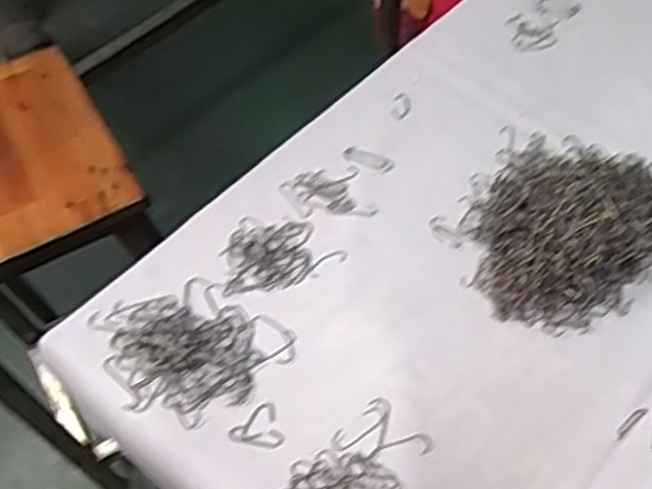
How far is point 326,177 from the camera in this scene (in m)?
0.636

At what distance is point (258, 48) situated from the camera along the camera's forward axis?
1883mm

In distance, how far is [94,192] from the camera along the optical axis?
0.859m

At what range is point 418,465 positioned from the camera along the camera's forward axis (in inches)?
18.66

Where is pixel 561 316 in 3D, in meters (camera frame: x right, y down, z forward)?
(0.188, 0.056, 0.529)

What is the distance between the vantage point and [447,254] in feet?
1.902

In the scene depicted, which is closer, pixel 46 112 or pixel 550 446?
pixel 550 446

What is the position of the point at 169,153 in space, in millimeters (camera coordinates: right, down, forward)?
(-346, -195, 1756)

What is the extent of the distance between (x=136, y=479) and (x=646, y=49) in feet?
3.510

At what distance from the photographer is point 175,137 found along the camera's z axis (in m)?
1.771

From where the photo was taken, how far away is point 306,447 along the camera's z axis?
0.490 metres

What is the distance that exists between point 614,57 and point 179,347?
49.3 centimetres

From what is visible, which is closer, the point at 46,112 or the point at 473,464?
the point at 473,464

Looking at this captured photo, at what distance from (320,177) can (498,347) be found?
0.222 m

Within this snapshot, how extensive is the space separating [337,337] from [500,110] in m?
0.279

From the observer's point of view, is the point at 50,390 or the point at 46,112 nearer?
the point at 46,112

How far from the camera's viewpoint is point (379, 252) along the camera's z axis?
58.6 centimetres

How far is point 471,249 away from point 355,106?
18.8 centimetres

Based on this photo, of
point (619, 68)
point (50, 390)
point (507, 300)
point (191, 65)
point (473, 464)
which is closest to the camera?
point (473, 464)

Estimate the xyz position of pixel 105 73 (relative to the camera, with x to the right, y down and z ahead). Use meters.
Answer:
(-0.403, -0.310, 1.495)

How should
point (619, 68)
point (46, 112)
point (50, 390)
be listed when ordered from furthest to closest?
1. point (50, 390)
2. point (46, 112)
3. point (619, 68)

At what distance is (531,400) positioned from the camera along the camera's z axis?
1.618ft

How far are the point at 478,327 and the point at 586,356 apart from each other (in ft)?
0.290
